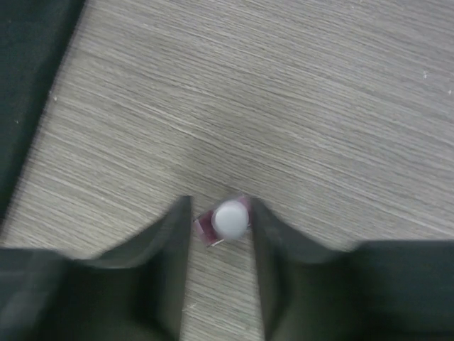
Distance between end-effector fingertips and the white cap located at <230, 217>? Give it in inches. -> 0.5 in
